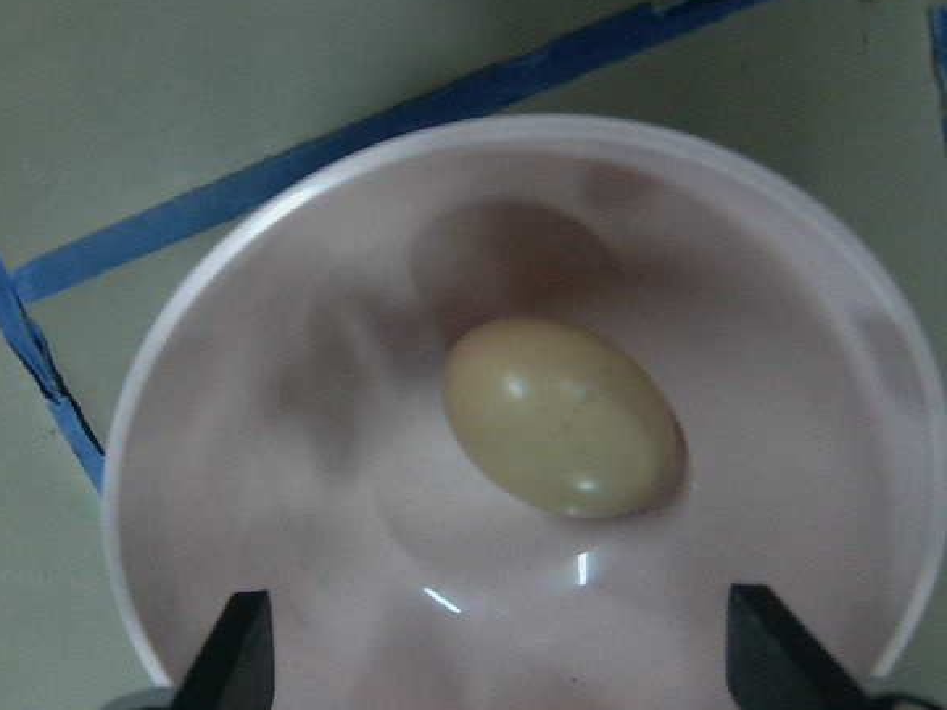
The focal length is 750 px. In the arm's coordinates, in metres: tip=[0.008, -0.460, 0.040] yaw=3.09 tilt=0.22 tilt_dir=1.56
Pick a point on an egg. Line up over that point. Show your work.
Egg: at (562, 419)
Spot straight below the gripper: (481, 508)
Error right in the image ≈ 0.016 m
Error up in the image ≈ 0.039 m
Image right, in the arm's axes = (cos(yaw), sin(yaw)) = (cos(3.09), sin(3.09)) = (-0.999, 0.052)
Image up, in the arm's axes = (-sin(yaw), cos(yaw)) = (-0.052, -0.999)
Move = error right × image right + error up × image up = 0.016 × (-0.999, 0.052) + 0.039 × (-0.052, -0.999) = (-0.018, -0.038) m
New position = tip + move = (0.008, -0.460) + (-0.018, -0.038) = (-0.010, -0.498) m
Distance to move = √((-0.018)² + (-0.038)²) = 0.042 m
Lined up before the move (within 0.02 m)? 0.042 ≥ 0.02, so no
